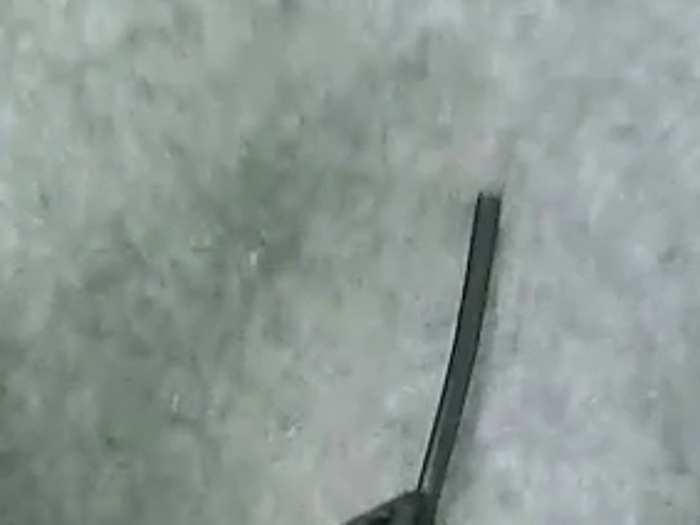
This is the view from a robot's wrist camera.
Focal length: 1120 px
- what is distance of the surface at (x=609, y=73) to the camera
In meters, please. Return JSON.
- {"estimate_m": 0.254}
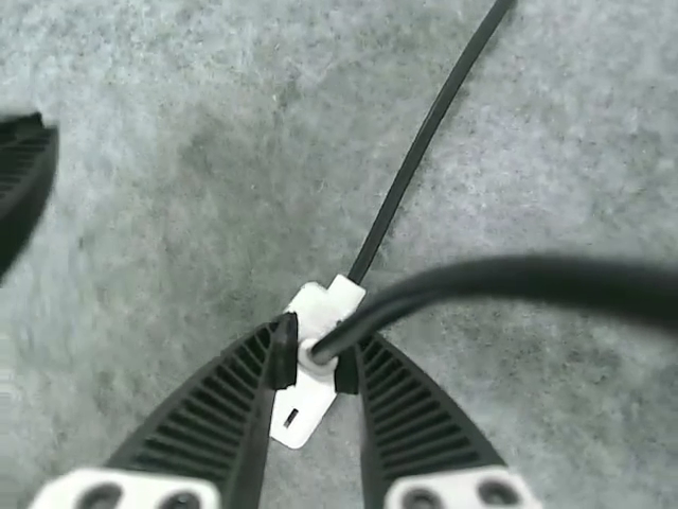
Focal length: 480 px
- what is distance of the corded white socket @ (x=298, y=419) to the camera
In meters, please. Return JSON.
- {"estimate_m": 0.168}
